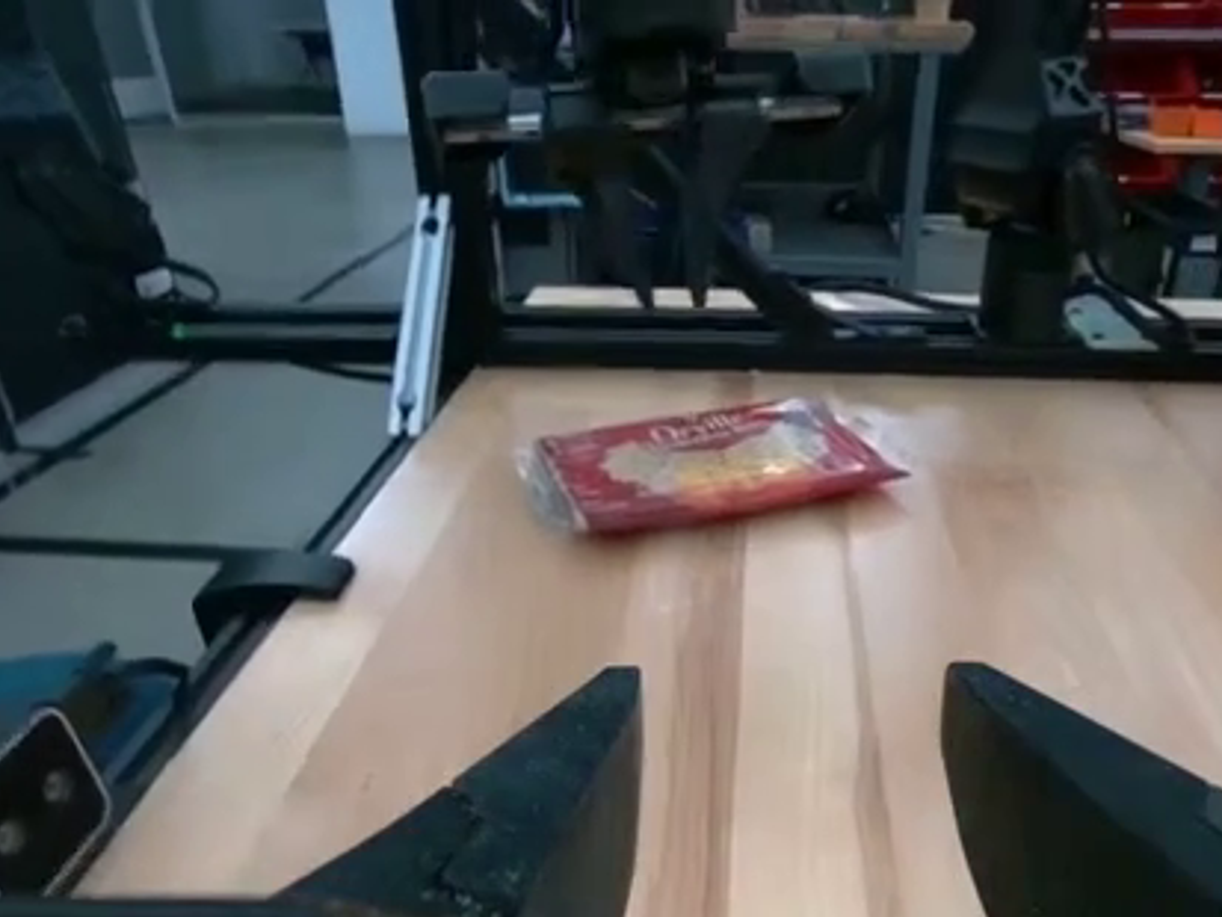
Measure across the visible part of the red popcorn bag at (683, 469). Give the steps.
Real size ≈ 16.8 cm
Edge pixels: (533, 493), (869, 440)
Size in pixels = √((869 - 533)² + (493 - 440)²) = 340 px
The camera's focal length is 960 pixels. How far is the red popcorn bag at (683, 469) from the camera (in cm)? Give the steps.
Distance = focal length · real size / size in pixels = 960 · 16.8 / 340 = 47.4 cm
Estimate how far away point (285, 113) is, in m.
4.465
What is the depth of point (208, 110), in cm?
439.6
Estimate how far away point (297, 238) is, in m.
3.409
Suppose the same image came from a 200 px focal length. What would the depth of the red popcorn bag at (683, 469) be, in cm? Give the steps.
Distance = focal length · real size / size in pixels = 200 · 16.8 / 340 = 9.9 cm
